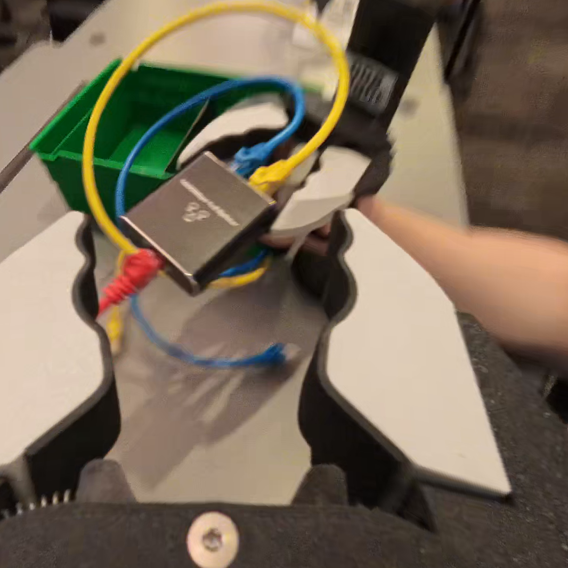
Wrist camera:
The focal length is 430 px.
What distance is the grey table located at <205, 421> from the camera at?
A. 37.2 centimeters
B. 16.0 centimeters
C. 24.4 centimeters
A
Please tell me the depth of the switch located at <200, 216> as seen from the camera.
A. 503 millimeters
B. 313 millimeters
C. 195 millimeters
C
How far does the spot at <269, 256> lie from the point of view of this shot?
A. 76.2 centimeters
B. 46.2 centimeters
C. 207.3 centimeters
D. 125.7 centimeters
B
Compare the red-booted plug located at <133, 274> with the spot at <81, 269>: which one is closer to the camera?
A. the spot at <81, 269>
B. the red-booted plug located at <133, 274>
A
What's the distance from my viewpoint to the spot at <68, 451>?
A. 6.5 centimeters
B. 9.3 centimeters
A
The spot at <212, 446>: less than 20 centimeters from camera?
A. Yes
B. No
B
